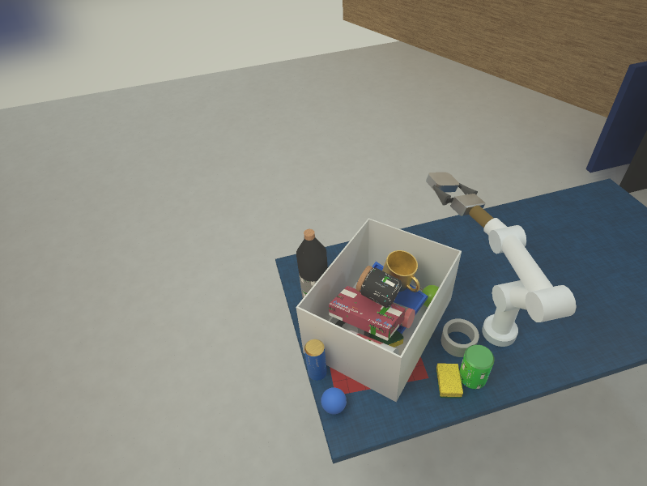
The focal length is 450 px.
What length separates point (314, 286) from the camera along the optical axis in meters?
1.22

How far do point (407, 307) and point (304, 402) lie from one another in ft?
3.65

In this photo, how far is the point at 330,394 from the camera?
1.16 meters

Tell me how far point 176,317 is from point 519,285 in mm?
1987

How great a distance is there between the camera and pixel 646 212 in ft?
5.48

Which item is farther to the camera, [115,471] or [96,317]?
[96,317]

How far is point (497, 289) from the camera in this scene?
1.21 m

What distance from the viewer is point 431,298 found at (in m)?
1.36

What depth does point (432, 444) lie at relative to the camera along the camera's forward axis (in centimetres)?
200.3

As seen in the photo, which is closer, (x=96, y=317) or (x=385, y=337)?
(x=385, y=337)

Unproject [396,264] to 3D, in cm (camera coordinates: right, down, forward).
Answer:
(22.2, 6.6, 136.8)

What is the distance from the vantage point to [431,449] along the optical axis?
6.515 feet

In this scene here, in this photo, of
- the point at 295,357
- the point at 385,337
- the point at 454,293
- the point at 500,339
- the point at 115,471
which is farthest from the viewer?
the point at 295,357

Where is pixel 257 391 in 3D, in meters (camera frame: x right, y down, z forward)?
(-0.329, 0.739, 2.234)

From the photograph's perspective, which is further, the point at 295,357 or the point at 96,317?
the point at 96,317

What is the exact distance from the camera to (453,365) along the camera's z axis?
123.7 cm

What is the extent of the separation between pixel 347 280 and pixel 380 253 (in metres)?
0.15

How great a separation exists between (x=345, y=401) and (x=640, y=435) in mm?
1627

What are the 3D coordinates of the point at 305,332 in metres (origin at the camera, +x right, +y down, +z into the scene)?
(-0.049, 0.246, 1.235)

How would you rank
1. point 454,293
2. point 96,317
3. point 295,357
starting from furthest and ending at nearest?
point 96,317, point 295,357, point 454,293

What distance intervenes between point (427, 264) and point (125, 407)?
171.0 cm

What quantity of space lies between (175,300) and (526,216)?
6.485 feet

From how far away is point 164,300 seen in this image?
268.7 cm
